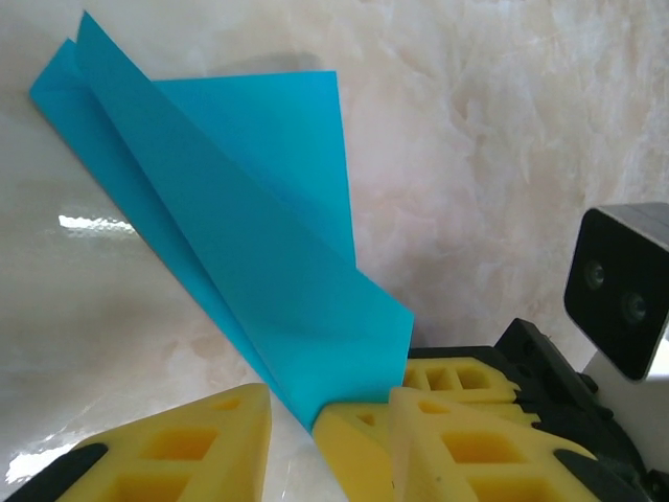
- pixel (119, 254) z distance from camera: 10.0 centimetres.
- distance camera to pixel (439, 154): 17.3 centimetres.
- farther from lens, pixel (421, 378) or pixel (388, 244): Pixel (388, 244).
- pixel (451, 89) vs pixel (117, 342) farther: Pixel (451, 89).
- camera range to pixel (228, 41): 11.0 centimetres.
